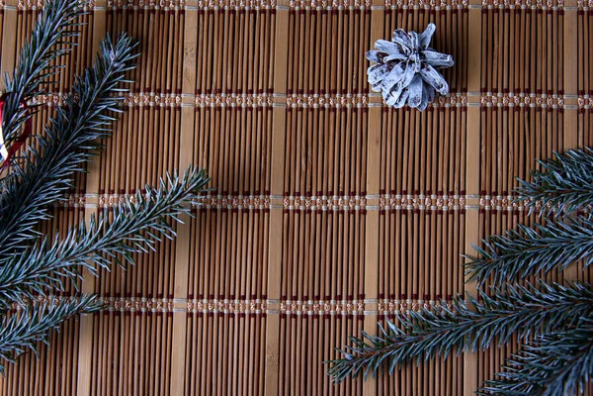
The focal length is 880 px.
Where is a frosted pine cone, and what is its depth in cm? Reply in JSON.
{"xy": [408, 69], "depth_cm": 50.0}
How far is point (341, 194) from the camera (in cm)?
52.1
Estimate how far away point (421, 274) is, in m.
0.52
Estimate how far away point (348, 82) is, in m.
0.53
